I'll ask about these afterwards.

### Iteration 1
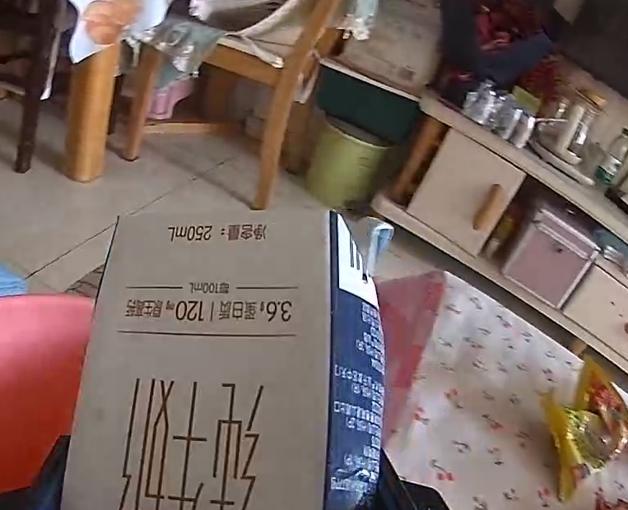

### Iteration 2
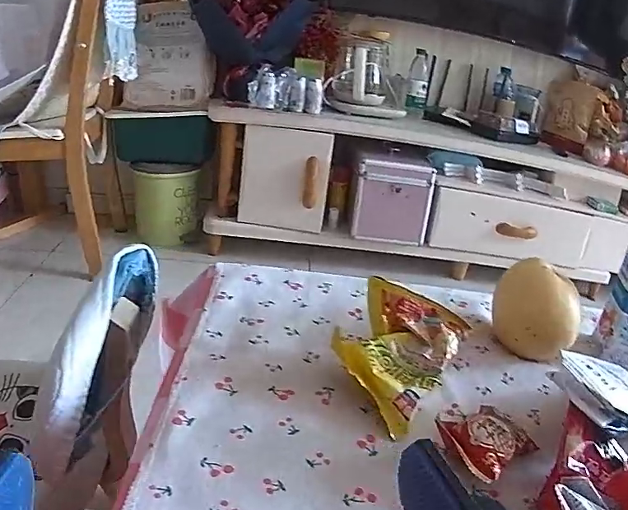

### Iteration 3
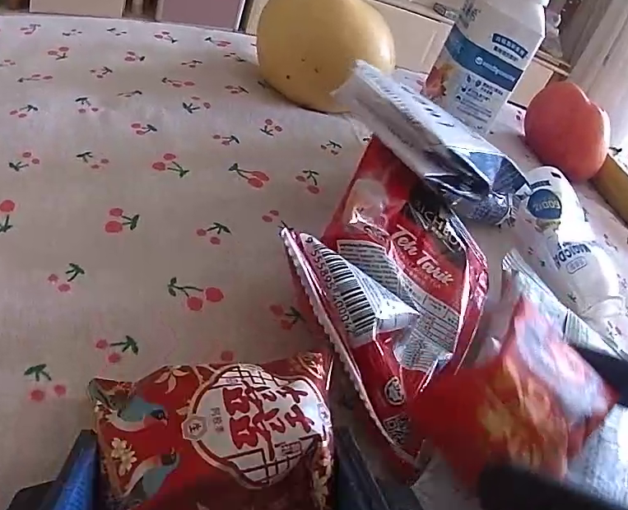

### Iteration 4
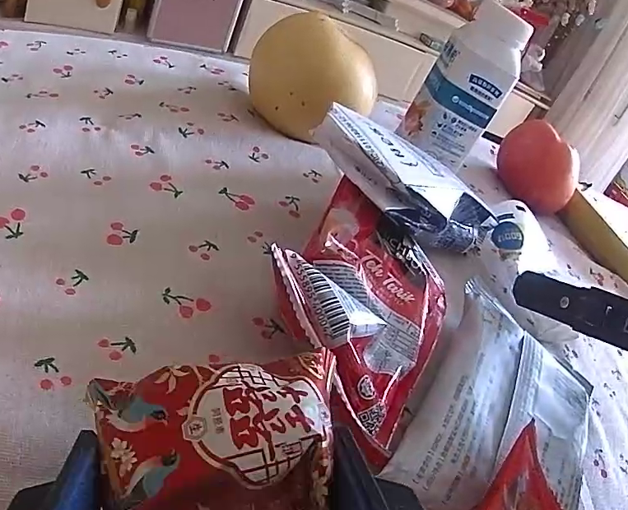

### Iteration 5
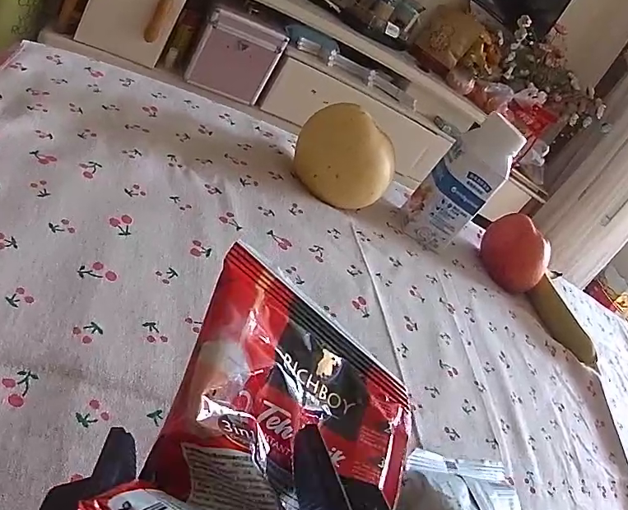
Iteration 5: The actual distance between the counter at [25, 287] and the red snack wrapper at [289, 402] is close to 0.4 feet.
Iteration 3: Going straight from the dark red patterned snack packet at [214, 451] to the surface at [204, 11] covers 4.1 feet.
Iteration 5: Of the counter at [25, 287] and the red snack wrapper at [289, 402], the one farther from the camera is the counter.
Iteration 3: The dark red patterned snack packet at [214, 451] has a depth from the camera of 0.3 feet.
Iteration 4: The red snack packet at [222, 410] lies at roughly 0.3 feet from the camera.
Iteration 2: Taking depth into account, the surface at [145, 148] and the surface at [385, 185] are 2.3 feet apart.
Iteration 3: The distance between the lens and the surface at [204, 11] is 3.7 feet.
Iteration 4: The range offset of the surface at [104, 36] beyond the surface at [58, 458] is 3.3 feet.
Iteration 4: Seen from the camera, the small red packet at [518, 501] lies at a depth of 0.4 feet.
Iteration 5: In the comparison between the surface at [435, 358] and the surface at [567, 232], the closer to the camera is the surface at [435, 358].
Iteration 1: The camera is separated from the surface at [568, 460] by 1.0 feet.
